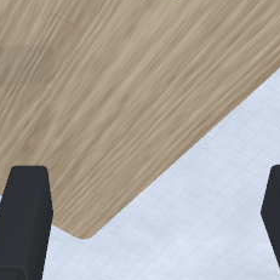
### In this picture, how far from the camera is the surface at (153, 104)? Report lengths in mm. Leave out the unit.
232

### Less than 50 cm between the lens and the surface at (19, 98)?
yes

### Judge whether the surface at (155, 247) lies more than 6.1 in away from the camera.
yes

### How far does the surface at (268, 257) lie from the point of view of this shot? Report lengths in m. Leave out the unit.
0.298

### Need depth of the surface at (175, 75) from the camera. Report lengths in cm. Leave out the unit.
21.8

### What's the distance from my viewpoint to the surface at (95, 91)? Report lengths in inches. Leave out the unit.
9.2

